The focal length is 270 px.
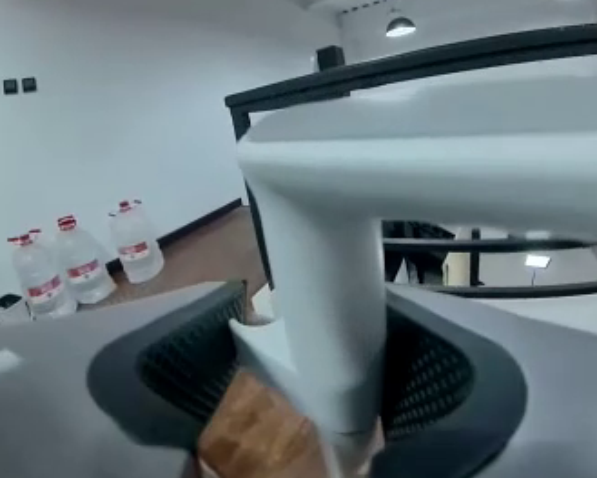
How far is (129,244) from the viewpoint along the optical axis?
1.663 m

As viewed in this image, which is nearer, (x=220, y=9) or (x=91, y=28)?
(x=91, y=28)

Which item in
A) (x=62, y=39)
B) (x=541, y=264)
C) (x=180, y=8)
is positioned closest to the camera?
(x=62, y=39)

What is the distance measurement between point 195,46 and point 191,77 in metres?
0.317

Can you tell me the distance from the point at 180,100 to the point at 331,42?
3.680 m

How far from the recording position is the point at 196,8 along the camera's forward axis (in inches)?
74.86

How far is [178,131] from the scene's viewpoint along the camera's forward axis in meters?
2.146

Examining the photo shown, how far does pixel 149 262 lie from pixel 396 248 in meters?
1.563

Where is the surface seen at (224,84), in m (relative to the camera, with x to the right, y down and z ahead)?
(-0.789, -1.528, 2.428)

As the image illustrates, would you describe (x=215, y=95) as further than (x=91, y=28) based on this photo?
Yes

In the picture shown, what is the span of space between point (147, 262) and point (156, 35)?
1.812 metres

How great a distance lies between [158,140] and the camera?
6.584 feet

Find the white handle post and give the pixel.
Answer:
(323, 288)

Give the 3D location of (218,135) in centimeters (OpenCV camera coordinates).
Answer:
(-81.0, -99.0, 252.3)

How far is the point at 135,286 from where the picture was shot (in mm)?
1688

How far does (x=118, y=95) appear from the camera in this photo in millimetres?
1632

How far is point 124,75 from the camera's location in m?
1.613

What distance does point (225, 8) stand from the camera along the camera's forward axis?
7.106ft
